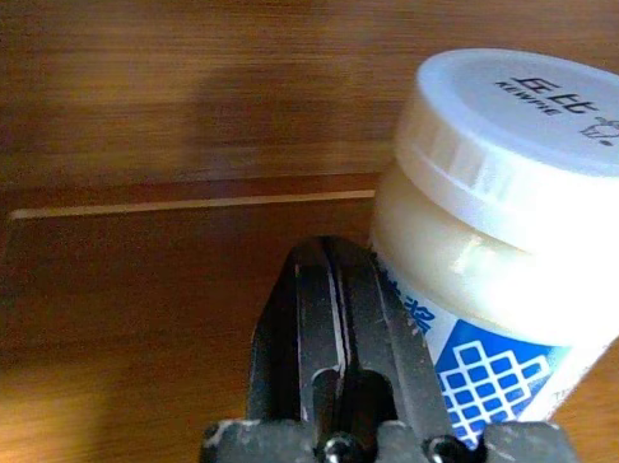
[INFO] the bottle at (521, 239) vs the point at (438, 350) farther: point at (438, 350)
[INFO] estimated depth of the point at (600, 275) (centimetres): 7.4
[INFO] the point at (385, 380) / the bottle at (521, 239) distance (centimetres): 2.7
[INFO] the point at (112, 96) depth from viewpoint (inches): 7.1
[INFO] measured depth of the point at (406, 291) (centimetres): 8.6
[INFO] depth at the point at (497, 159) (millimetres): 66
